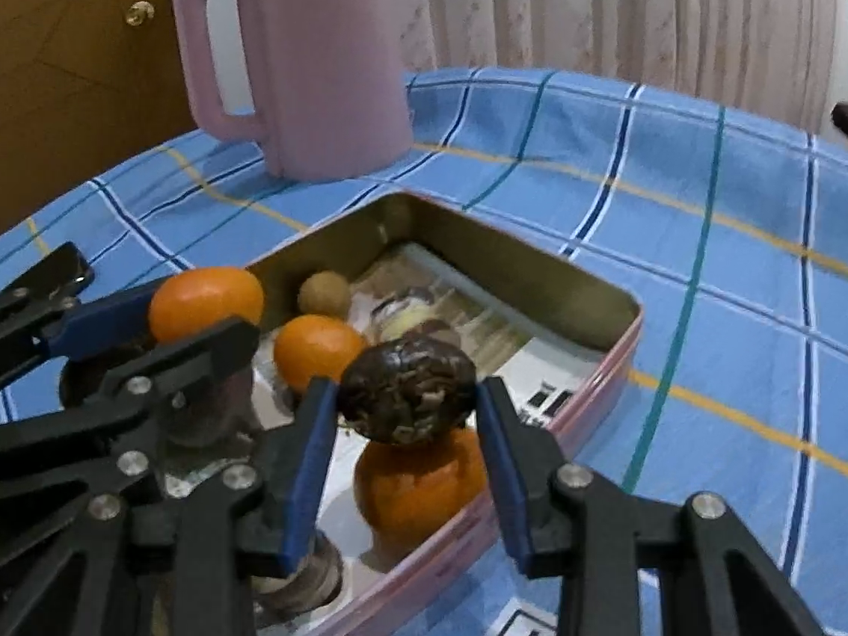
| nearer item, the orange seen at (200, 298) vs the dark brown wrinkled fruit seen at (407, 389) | The dark brown wrinkled fruit |
